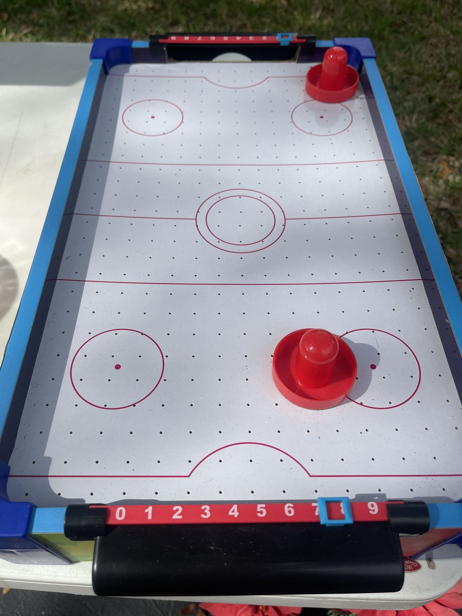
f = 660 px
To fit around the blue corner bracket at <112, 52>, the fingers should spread 58 mm.
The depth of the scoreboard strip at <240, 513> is 563 mm.
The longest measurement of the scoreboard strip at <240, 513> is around 252 mm.
